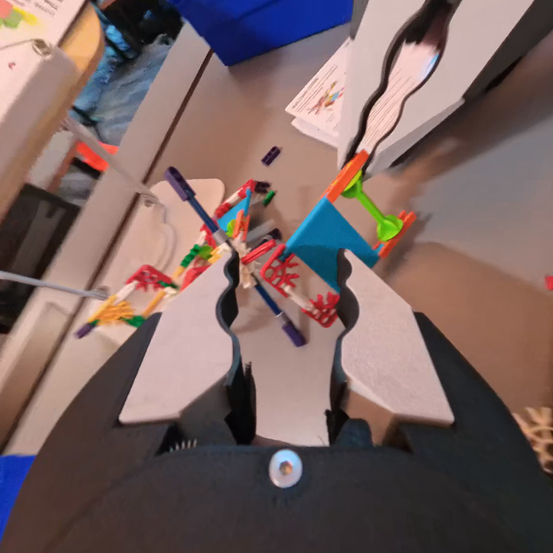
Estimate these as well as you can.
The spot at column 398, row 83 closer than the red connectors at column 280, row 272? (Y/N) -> N
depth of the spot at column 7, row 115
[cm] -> 19.7 cm.
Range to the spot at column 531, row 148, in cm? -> It's 17.9 cm away.
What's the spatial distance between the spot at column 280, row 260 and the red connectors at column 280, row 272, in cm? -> My estimate is 0.8 cm.
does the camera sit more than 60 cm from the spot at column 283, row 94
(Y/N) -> N
